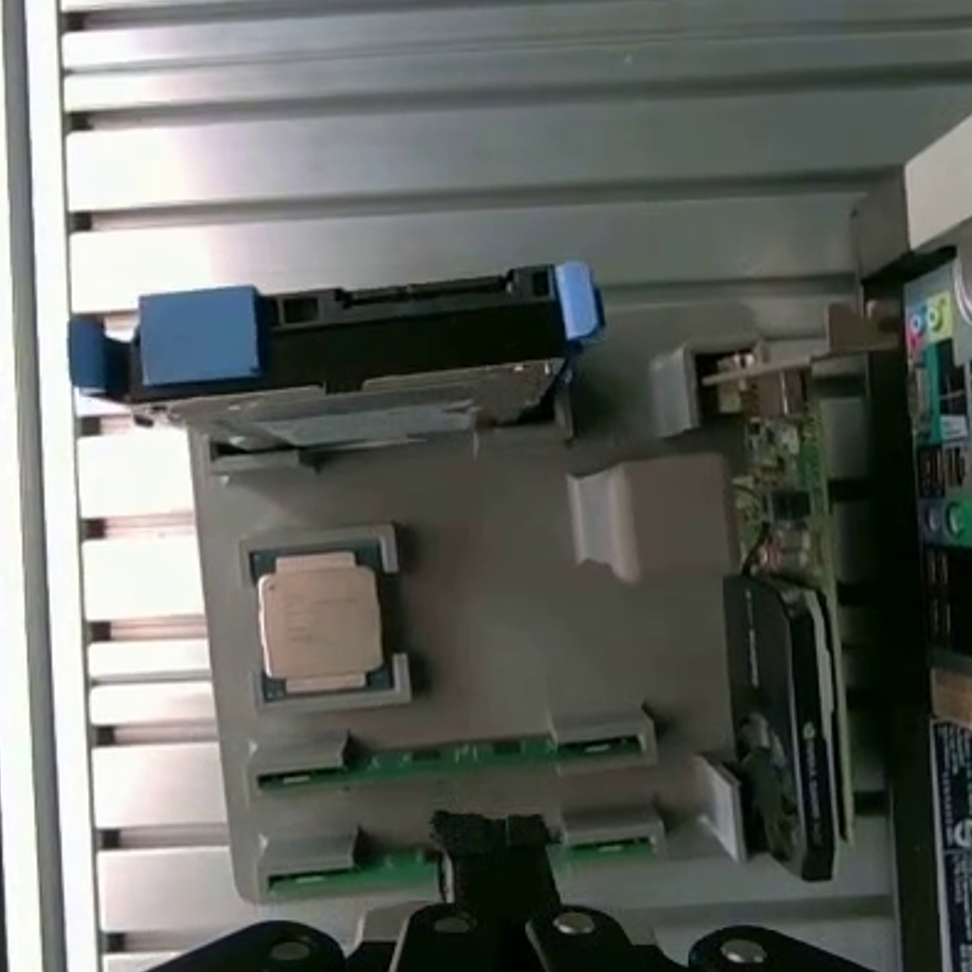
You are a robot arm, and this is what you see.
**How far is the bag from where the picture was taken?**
Not in the image

**At which pixel can you see the upright dark expansion card, and how far away, in meters?**
(x=795, y=721), 0.290 metres

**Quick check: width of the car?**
Not found

**What's the minimum gripper opening that fits around the processor chip?**
Around 0.045 metres

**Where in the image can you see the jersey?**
Not visible

